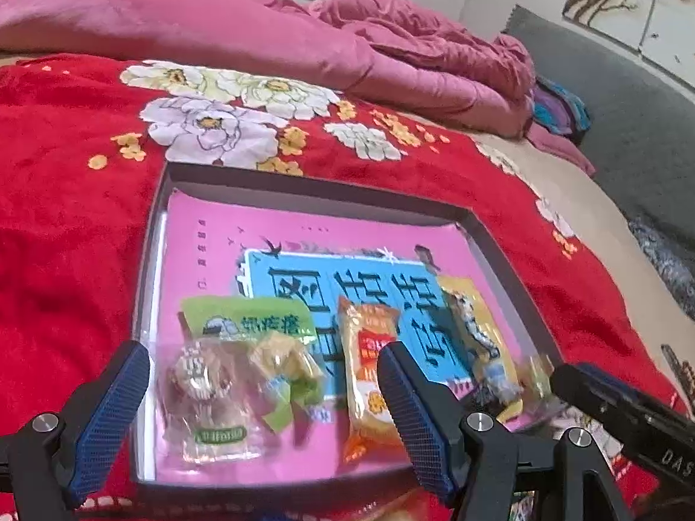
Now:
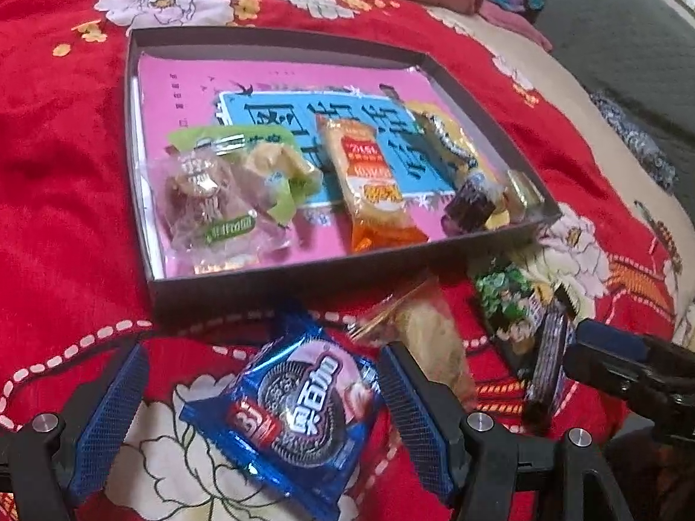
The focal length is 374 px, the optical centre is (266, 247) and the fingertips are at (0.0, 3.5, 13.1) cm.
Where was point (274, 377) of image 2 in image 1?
out of view
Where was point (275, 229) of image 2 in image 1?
[268, 435]
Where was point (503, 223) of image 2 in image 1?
[514, 413]
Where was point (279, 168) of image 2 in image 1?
[284, 370]
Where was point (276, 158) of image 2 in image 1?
[284, 359]
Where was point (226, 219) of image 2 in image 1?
[217, 427]
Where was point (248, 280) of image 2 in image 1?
[229, 489]
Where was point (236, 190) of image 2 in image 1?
[236, 388]
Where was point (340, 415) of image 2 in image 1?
out of view
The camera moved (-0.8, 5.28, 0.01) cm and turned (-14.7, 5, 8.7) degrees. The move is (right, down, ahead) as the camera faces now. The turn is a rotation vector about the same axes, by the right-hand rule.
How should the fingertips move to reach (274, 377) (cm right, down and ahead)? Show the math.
Same point in image 1: out of view, so can't triangulate
Estimated depth ≈ 13.7 cm
Right of the camera ≈ 0.3 cm
Down from the camera ≈ 5.0 cm
From the fingertips = (right, down, depth) − fingertips = (0.3, 5.0, 13.7) − (0.0, 3.5, 13.1) = (0.3, 1.5, 0.6) cm
Between the fingers? maybe
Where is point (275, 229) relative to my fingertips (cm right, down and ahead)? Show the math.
Same point in image 1: (268, 435)
Lens distortion: too large to triangulate
Estimated depth ≈ 17.2 cm
Right of the camera = (x − centre x) × depth ÷ focal length = (275 − 266) × 17.2 ÷ 374 = 0.4 cm
Down from the camera = (y − centre y) × depth ÷ focal length = (229 − 247) × 17.2 ÷ 374 = -0.8 cm
From the fingertips = (right, down, depth) − fingertips = (0.4, -0.8, 17.2) − (0.0, 3.5, 13.1) = (0.4, -4.3, 4.1) cm
Between the fingers? no
